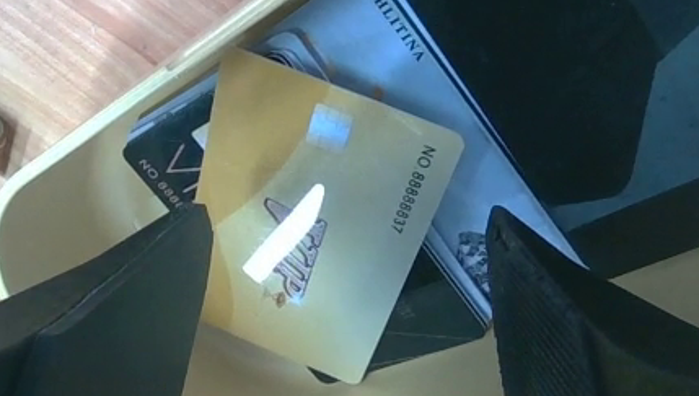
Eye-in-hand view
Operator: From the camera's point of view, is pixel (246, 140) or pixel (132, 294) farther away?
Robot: Pixel (246, 140), by depth.
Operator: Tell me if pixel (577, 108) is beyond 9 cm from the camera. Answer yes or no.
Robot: Yes
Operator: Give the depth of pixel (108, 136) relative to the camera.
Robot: Estimated at 16.9 cm.
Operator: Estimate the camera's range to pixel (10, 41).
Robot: 17.6 cm, roughly.
